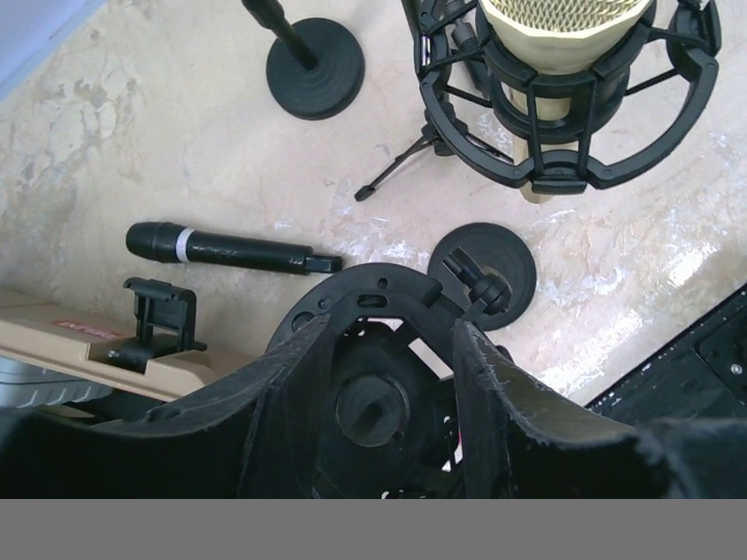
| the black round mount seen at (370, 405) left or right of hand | left |
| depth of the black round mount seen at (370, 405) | 19 centimetres |
